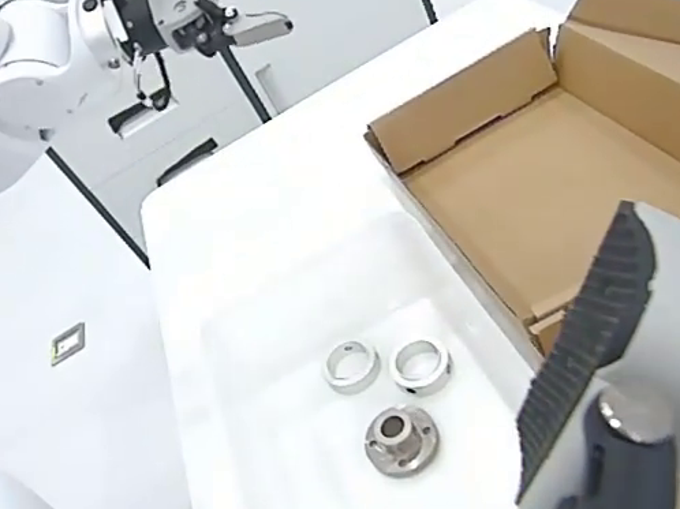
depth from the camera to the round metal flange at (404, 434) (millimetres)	473
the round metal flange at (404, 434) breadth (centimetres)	5.5
